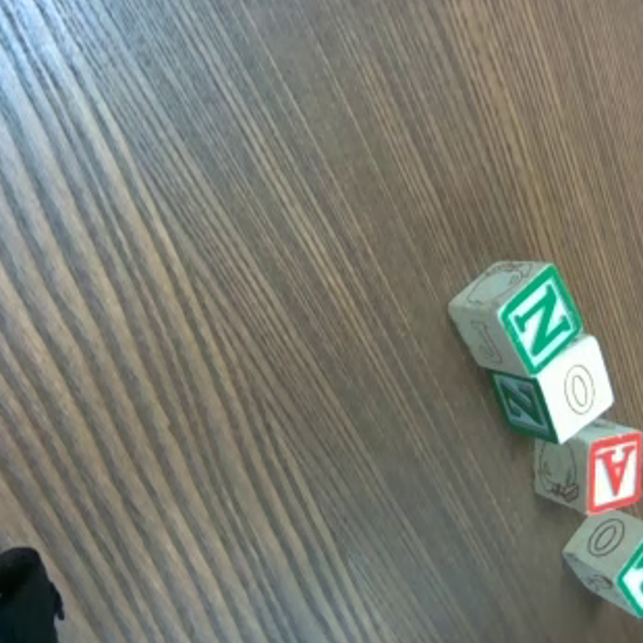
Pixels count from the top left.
Which half of a mirrored copy of this photo contains the red-faced cube near <590, 467>, left or right? Answer in JSON.
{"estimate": "left"}

Which vertical edge of the frame is not the closest one to the red-faced cube near <590, 467>, left or right? Answer in JSON.
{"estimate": "left"}

